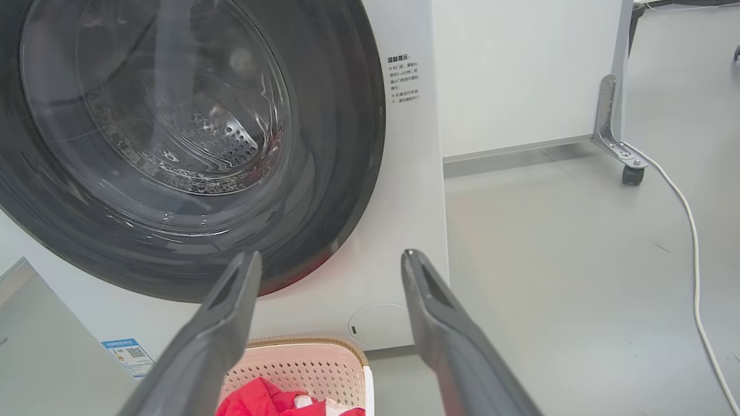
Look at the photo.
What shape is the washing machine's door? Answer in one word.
Round
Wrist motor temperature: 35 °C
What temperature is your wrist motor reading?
35 °C
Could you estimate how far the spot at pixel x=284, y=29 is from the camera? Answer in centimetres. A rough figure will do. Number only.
35
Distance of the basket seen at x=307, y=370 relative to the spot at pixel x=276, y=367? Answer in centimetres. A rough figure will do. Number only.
5
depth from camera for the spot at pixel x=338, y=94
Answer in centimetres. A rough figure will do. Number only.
38
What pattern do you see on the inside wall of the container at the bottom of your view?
It has rows of small holes all over it.
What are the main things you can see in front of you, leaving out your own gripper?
Washing machine, laundry basket, red cloth, white panel on casters, white cable
